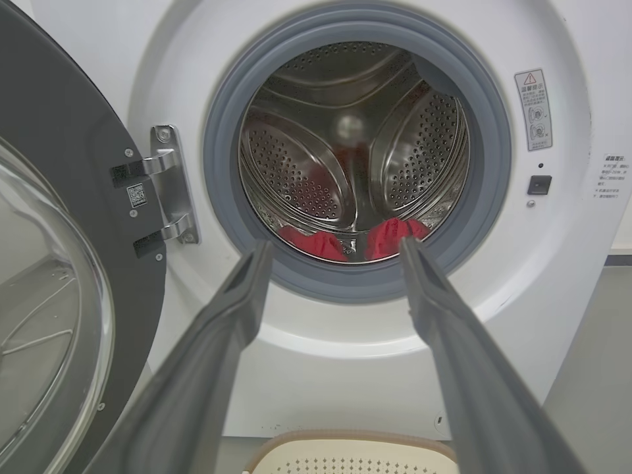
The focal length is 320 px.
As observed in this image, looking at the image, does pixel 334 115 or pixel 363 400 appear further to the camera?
pixel 334 115

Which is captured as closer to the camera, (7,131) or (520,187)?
(7,131)

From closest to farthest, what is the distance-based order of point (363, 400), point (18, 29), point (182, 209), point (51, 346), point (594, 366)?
point (18, 29), point (51, 346), point (182, 209), point (363, 400), point (594, 366)

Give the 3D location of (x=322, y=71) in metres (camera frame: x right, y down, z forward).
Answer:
(0.012, -0.333, 0.647)

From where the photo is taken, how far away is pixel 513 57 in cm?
29.2

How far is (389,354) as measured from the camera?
18.16 inches

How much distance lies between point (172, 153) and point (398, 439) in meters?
0.460

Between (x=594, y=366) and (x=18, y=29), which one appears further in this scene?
(x=594, y=366)

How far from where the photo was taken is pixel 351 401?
51.7cm

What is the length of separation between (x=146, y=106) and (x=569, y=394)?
0.878m

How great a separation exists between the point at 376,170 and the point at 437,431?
52.9cm

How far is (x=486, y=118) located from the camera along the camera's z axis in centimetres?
31.9

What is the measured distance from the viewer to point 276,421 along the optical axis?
1.822 ft

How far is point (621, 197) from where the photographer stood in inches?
12.75

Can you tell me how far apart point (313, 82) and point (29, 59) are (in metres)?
0.506

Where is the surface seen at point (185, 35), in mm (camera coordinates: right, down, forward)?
(-126, -194, 315)

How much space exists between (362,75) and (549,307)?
1.742 feet

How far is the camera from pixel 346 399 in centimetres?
51.6

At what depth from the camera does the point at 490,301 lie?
0.416 m

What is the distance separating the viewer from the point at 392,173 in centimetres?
74.7

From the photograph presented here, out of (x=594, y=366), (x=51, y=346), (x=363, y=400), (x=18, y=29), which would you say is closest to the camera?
(x=18, y=29)

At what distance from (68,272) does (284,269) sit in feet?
0.764

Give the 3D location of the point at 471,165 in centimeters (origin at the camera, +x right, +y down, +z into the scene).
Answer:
(18.7, -8.6, 37.8)
